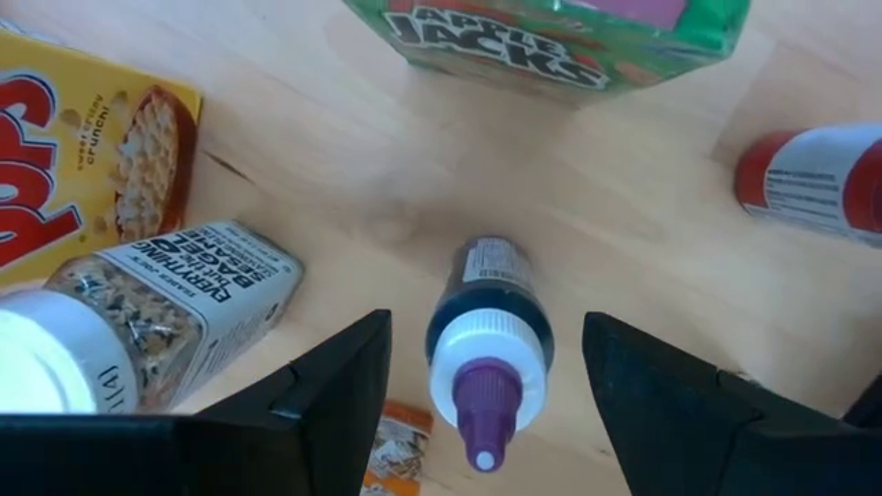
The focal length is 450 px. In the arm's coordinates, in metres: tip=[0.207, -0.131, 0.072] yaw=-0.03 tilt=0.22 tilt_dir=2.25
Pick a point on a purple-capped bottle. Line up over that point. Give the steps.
Purple-capped bottle: at (488, 338)
Where the gripper would land: (486, 330)
Offset right in the image ≈ 0.001 m
Offset up in the image ≈ 0.002 m
Image right, in the arm's axes = (cos(yaw), sin(yaw)) = (cos(-0.03), sin(-0.03)) = (1.000, -0.030)
Image up, in the arm's axes = (-sin(yaw), cos(yaw)) = (0.030, 1.000)
Move = offset right * image right + offset up * image up = 0.001 * (1.000, -0.030) + 0.002 * (0.030, 1.000) = (0.001, 0.002) m
Goal = tip + move = (0.207, -0.131) + (0.001, 0.002) = (0.208, -0.129) m
Distance to move = sqrt(0.001^2 + 0.002^2) = 0.002 m
Lined up already (within 0.02 m)? 0.002 < 0.02, so yes
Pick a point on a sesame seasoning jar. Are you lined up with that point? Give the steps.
Sesame seasoning jar: at (155, 307)
Where the gripper would land: (486, 330)
Offset right in the image ≈ -0.093 m
Offset up in the image ≈ 0.001 m
Image right, in the arm's axes = (cos(yaw), sin(yaw)) = (cos(-0.03), sin(-0.03)) = (1.000, -0.030)
Image up, in the arm's axes = (-sin(yaw), cos(yaw)) = (0.030, 1.000)
Move = offset right * image right + offset up * image up = -0.093 * (1.000, -0.030) + 0.001 * (0.030, 1.000) = (-0.093, 0.004) m
Goal = tip + move = (0.207, -0.131) + (-0.093, 0.004) = (0.114, -0.127) m
Distance to move = sqrt((-0.093)^2 + 0.004^2) = 0.093 m
Lined up (within 0.02 m)? 0.093 >= 0.02, so no
